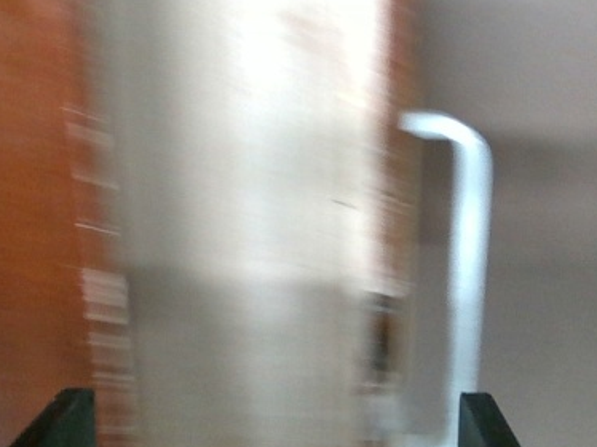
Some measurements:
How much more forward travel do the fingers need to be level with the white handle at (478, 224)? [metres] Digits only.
0.251
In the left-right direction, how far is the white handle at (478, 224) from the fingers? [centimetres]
right: 11.7
